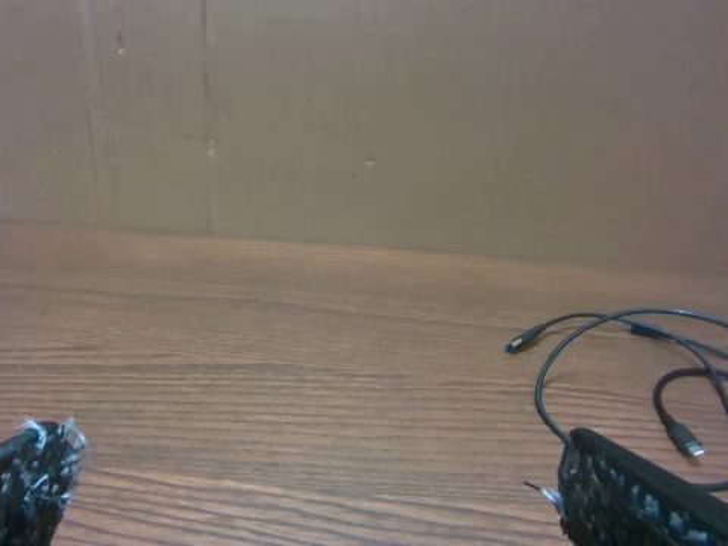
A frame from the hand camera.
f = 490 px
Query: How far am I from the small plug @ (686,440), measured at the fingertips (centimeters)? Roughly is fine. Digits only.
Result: 36
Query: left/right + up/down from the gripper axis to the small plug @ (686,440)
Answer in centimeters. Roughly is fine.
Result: 25 to the right and 18 down
